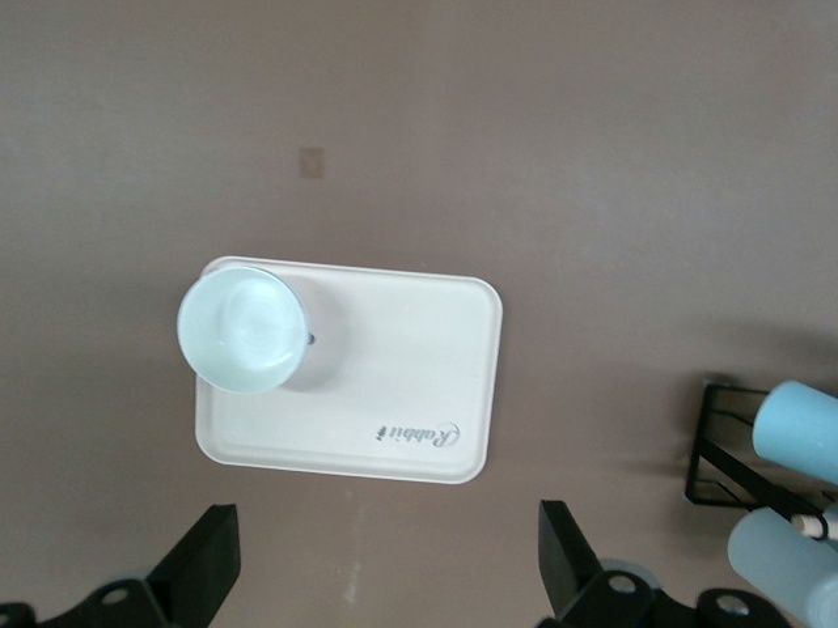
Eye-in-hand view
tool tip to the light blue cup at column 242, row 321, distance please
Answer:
~38.8 centimeters
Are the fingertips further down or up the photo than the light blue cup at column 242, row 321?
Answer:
down
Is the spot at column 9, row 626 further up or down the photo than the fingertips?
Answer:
down
